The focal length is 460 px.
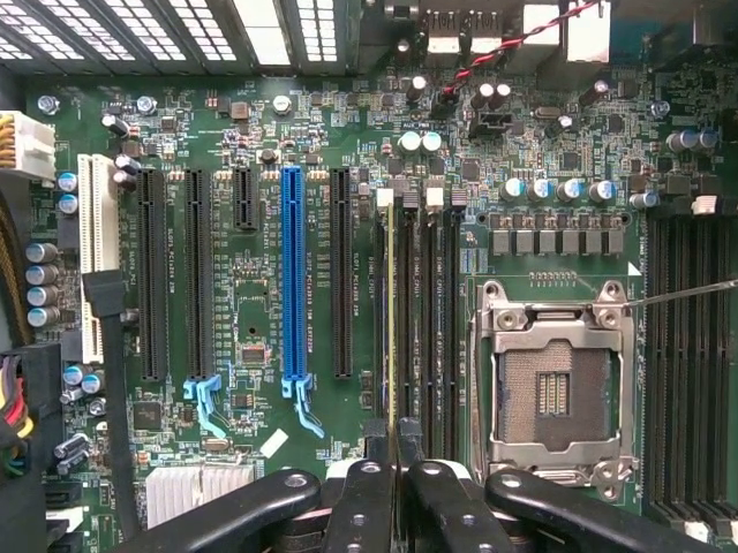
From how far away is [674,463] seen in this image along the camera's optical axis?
0.207 m

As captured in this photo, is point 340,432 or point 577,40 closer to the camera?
point 577,40

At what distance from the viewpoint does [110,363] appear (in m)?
0.184

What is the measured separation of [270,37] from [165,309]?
0.119 metres

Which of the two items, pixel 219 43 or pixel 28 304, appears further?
pixel 28 304

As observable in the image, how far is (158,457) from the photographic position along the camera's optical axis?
20.1 centimetres

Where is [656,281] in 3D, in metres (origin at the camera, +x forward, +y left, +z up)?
(0.204, -0.131, 0.000)

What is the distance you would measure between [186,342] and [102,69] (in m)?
0.122

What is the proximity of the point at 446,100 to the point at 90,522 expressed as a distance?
24.2cm

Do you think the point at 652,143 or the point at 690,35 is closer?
the point at 690,35

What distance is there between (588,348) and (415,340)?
0.078 meters

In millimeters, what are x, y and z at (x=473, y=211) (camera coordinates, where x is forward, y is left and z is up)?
(203, -47, 32)

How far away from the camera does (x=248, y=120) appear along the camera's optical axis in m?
0.199

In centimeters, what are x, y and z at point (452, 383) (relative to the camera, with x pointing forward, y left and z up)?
(20.3, -3.8, -4.5)

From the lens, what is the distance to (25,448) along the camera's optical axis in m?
0.167

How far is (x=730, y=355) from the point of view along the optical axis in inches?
8.24

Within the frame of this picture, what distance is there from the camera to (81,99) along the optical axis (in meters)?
0.195

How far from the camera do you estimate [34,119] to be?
7.66 inches

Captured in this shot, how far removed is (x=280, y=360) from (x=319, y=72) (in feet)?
0.418

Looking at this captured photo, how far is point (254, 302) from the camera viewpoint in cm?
20.1

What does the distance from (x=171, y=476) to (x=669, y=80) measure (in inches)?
11.21
